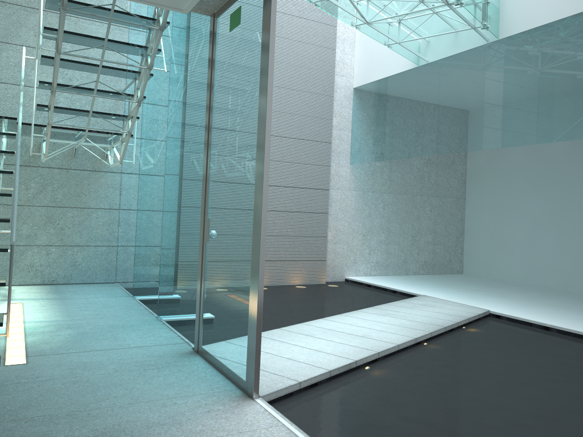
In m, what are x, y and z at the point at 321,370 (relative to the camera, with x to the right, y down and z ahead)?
(0.16, 0.93, 2.76)

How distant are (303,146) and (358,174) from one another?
1.08 metres

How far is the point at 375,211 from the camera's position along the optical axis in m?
7.27

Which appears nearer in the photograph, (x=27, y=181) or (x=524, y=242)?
(x=27, y=181)

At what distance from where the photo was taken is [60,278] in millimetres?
5270

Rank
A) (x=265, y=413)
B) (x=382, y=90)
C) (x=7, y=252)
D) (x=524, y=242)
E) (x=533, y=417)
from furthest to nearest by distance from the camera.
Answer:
(x=524, y=242), (x=382, y=90), (x=7, y=252), (x=533, y=417), (x=265, y=413)

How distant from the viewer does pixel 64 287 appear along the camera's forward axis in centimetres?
513

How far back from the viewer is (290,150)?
639 cm

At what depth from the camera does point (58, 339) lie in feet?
10.3

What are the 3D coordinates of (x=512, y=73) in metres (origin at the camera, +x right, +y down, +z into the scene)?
(2.10, -1.22, 4.80)

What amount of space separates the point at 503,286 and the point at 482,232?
4.16ft

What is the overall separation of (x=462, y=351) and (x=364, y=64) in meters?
4.44

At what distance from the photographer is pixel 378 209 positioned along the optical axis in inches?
288

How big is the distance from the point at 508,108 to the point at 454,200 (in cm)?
338

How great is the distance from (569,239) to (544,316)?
238cm

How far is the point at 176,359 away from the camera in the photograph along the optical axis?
2841 mm

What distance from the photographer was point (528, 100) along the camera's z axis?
15.2 feet

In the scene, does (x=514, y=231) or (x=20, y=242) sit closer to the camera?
(x=20, y=242)

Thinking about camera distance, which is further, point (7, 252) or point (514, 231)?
point (514, 231)

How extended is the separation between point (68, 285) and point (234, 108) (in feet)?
11.6

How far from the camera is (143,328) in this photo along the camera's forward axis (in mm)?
3553

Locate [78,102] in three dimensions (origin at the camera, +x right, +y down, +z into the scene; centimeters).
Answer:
(-226, -105, 535)

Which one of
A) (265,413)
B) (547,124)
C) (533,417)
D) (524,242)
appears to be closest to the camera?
(265,413)
